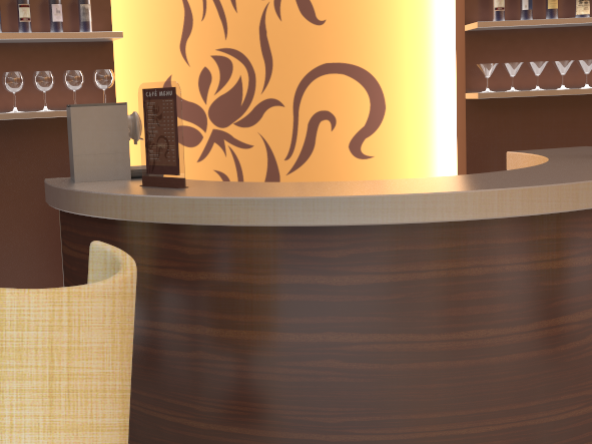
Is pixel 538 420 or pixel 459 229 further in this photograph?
pixel 538 420

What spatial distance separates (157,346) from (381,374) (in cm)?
85

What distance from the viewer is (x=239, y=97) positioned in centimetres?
610

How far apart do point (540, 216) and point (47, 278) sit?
2.99 meters

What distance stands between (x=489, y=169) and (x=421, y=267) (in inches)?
113

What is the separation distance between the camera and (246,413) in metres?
3.21

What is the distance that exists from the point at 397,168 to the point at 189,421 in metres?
3.51

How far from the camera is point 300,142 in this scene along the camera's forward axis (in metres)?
6.25

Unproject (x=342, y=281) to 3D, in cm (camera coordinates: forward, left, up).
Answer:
(307, -16, -20)

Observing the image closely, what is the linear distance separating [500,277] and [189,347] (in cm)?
113

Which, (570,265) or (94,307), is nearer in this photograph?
(94,307)

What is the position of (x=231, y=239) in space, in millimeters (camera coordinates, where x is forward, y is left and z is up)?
(3130, 227, -60)

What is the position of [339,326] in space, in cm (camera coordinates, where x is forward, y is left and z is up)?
(309, -15, -36)

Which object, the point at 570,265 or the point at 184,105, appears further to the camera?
the point at 184,105

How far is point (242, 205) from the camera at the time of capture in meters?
3.04

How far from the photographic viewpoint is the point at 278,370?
3.15 meters

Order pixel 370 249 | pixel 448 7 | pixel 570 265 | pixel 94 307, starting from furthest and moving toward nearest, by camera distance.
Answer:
pixel 448 7, pixel 570 265, pixel 370 249, pixel 94 307

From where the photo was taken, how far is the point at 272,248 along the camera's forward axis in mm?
3092

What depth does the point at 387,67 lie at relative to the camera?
249 inches

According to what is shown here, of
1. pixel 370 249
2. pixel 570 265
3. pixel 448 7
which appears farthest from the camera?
pixel 448 7

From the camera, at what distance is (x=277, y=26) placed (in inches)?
240

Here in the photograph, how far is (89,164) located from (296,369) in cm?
137

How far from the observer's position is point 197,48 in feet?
19.6
